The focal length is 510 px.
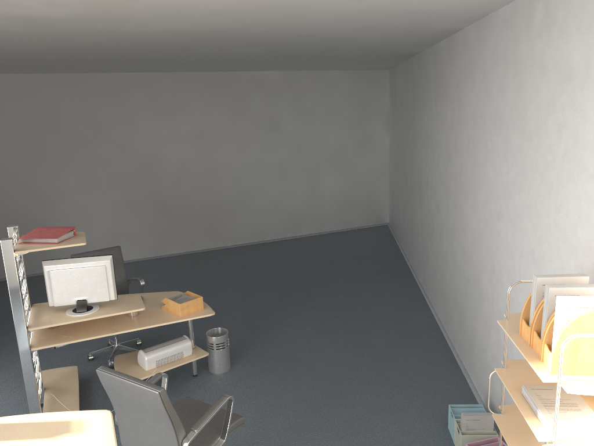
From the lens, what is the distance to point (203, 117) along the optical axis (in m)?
8.50

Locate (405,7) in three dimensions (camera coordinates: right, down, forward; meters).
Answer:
(0.71, -1.39, 3.34)

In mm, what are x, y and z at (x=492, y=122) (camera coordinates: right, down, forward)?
(1418, -725, 3725)

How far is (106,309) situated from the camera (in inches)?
160

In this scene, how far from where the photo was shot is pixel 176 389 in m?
4.55

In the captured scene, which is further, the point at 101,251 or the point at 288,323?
the point at 288,323

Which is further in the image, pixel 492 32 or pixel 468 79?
pixel 468 79

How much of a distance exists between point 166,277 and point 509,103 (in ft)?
18.4

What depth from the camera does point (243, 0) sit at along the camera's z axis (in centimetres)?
291

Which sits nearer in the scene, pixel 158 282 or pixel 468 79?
pixel 468 79

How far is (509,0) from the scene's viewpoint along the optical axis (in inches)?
126

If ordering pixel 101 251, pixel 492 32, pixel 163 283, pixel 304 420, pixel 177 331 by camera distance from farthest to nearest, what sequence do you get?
1. pixel 163 283
2. pixel 177 331
3. pixel 101 251
4. pixel 304 420
5. pixel 492 32

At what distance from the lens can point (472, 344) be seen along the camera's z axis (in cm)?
441

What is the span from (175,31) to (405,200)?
4994 millimetres

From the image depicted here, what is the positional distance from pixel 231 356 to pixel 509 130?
3.29 m

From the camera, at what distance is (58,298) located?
4.00 m

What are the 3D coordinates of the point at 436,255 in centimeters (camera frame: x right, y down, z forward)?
(158, 37, 581)

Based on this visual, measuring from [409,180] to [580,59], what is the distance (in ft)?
17.0

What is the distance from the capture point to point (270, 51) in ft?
18.5

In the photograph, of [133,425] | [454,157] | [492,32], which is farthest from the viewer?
[454,157]

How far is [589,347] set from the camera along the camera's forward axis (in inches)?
74.6

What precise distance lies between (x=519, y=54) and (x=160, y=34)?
266 cm

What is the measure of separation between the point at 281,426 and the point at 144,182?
5.43 meters
